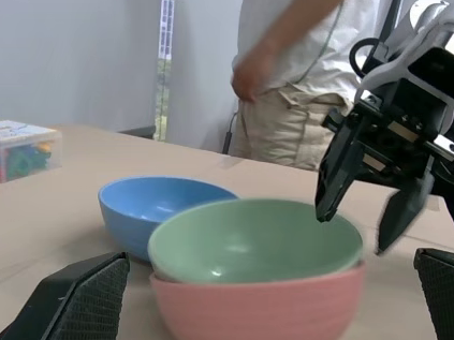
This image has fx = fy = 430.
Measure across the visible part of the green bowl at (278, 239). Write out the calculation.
Real size ≈ 13.6 cm
Edge pixels: (148, 246), (360, 235)
Apparent size = √((360 - 148)² + (246 - 235)²) = 212 px
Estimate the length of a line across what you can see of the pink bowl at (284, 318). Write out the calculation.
Real size ≈ 10.7 cm
Edge pixels: (166, 325), (354, 315)
Apparent size = √((354 - 166)² + (325 - 315)²) = 188 px
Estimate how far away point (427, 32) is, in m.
0.24
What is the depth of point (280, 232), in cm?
33.0
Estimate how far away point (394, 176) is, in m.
0.29
